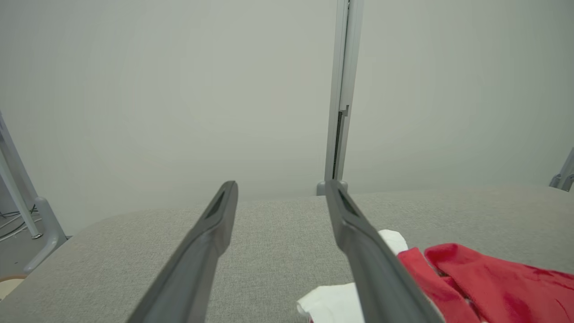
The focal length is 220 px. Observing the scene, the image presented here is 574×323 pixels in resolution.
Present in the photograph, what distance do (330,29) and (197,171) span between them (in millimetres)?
578

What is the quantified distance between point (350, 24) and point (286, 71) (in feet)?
0.69

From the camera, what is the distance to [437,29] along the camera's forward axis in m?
0.60

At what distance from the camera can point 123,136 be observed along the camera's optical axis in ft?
2.12

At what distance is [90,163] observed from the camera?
0.67 m

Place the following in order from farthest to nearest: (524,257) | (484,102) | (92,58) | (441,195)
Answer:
(484,102)
(92,58)
(441,195)
(524,257)

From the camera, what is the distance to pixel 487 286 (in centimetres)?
19.2

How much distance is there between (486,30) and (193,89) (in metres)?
0.87

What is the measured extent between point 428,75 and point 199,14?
66.8 cm

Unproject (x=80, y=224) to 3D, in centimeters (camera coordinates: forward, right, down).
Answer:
(75.0, -73.1, 18.8)

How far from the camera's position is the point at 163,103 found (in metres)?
0.62

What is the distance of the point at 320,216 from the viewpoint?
1.228 feet

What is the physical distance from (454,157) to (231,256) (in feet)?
2.82

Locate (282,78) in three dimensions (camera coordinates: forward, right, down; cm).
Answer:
(62.7, -1.3, -26.8)

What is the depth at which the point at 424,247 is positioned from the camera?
295mm

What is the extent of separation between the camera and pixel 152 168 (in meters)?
0.70

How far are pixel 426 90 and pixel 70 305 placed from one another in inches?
35.67

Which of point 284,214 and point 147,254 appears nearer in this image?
point 147,254

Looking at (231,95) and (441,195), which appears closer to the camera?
(441,195)

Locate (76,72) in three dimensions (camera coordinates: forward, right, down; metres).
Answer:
(0.561, -0.563, -0.266)

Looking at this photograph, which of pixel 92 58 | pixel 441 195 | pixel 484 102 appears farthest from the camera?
pixel 484 102

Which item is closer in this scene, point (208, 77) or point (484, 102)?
point (208, 77)

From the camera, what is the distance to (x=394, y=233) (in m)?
0.28
